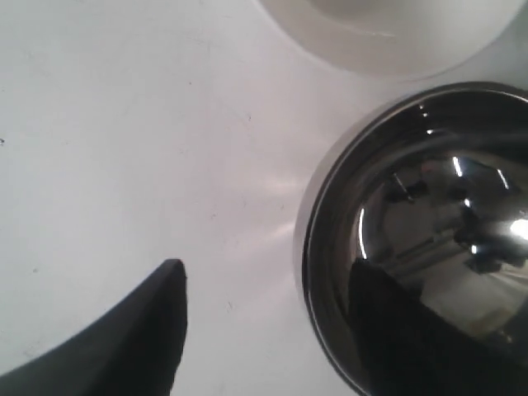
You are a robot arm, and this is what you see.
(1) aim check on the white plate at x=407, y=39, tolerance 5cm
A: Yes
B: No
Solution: B
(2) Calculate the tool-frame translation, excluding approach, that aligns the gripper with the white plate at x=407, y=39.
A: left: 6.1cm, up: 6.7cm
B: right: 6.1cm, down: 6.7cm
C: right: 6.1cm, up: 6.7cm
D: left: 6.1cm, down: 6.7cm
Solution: C
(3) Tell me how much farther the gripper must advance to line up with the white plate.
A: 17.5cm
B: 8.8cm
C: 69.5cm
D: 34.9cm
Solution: B
